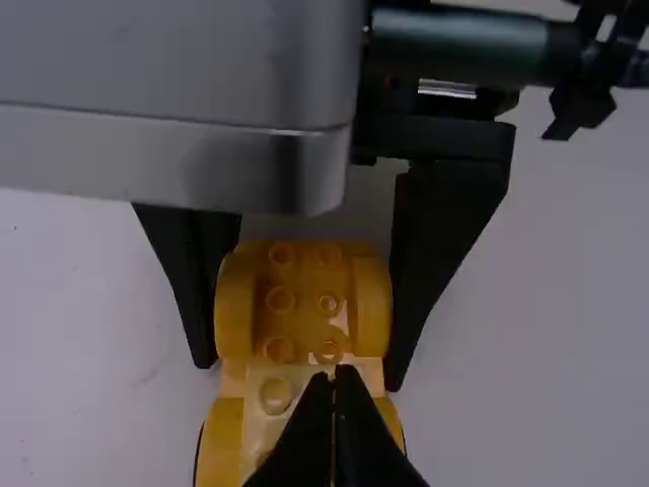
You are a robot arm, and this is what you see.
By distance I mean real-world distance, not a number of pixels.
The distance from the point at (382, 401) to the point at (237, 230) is 81 mm.
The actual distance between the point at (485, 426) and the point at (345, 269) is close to 77 mm.
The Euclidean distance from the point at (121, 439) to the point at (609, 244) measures 208 mm.
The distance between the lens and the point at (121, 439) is 131 mm.
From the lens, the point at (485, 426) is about 139 mm away.
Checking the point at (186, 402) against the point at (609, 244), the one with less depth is the point at (186, 402).
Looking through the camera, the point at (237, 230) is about 152 mm away.
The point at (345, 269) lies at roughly 123 mm from the camera.
